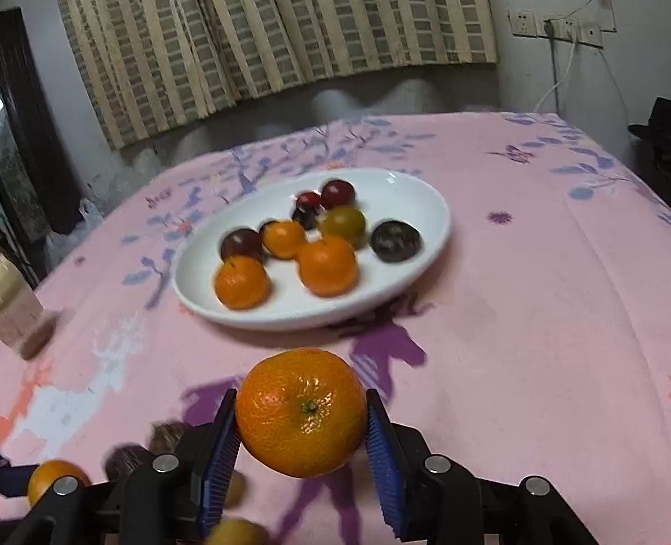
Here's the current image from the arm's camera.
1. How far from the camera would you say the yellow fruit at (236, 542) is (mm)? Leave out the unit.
115
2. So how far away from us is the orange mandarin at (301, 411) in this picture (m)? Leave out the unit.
0.093
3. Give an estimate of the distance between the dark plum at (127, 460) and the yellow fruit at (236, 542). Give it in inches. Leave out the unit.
3.0
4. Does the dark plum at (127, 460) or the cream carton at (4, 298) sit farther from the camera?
cream carton
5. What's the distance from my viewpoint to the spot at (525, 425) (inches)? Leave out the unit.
5.9
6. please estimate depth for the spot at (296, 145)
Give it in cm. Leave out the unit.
62.3
